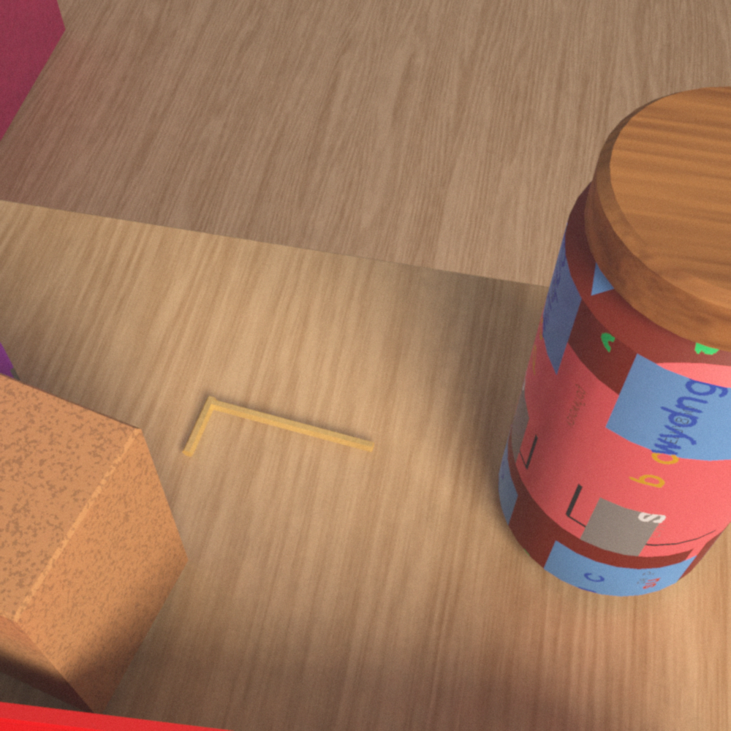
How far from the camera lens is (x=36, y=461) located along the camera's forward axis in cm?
20.1

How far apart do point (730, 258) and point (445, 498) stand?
13.6 cm

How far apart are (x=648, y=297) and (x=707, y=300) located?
1.1 centimetres

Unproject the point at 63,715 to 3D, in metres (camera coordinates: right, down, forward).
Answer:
(-0.062, 0.072, 0.198)

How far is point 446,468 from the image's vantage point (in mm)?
285

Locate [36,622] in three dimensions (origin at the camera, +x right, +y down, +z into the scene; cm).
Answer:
(-6.5, 5.1, 19.1)

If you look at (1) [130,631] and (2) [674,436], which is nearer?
(2) [674,436]

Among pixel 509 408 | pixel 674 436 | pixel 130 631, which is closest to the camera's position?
pixel 674 436

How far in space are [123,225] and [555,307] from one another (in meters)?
0.189

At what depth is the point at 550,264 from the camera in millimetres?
1461

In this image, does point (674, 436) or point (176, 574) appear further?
point (176, 574)

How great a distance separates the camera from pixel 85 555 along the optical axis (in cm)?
20.2

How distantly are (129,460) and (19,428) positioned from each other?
0.96 inches

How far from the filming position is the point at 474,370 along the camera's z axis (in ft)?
0.999

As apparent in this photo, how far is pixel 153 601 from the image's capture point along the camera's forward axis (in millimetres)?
252

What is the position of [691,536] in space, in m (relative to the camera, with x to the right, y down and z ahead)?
(0.077, 0.040, 0.227)

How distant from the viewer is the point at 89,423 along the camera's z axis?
0.206 m

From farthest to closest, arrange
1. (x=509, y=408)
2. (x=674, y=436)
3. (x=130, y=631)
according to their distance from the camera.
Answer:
(x=509, y=408)
(x=130, y=631)
(x=674, y=436)

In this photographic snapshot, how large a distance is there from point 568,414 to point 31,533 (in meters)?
0.114

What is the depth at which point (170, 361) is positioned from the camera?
1.000ft

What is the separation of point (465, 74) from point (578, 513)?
1.579m

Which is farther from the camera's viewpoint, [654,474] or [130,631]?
[130,631]

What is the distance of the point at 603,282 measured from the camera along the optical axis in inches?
7.10
